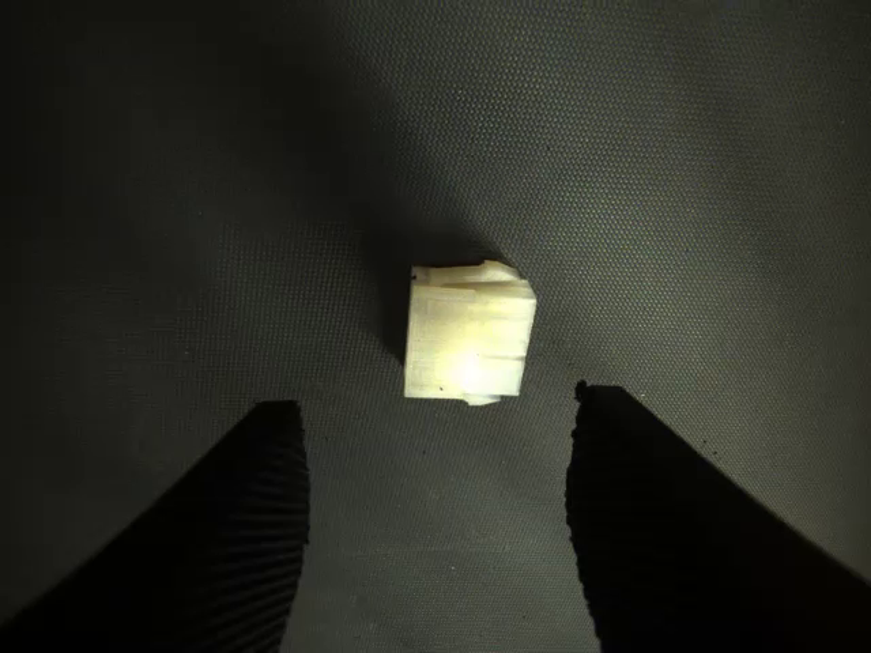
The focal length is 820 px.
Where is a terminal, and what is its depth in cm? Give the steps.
Position in the image: (464, 335)
Endpoints: (465, 401), (475, 266)
Apparent span = sqrt((475 - 465)**2 + (401 - 266)**2) = 135 px
Real span ~ 2.7 cm
Depth = focal length * real span / apparent span = 820 * 2.7 / 135 = 16.4 cm
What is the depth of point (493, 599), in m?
0.209
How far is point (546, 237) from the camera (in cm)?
16.1
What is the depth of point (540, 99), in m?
0.148
